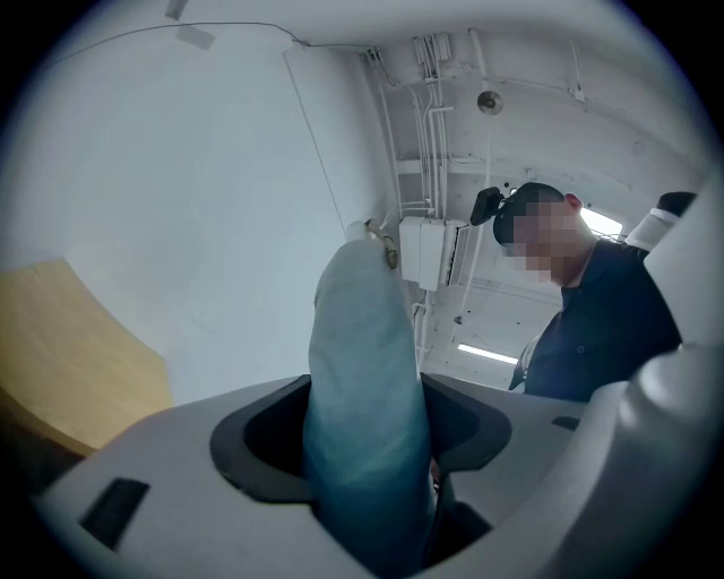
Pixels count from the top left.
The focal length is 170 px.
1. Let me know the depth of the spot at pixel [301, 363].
Approximately 1.29m
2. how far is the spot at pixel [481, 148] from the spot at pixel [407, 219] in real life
Approximately 1.11m
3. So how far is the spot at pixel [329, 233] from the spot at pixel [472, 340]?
Approximately 4.49m
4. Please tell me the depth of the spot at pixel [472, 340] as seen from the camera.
Approximately 3.93m
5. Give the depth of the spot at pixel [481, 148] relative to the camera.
Approximately 1.18m
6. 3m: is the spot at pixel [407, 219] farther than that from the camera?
No
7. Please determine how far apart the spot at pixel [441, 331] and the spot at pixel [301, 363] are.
Approximately 4.23m
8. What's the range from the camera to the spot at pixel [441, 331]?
Approximately 4.45m
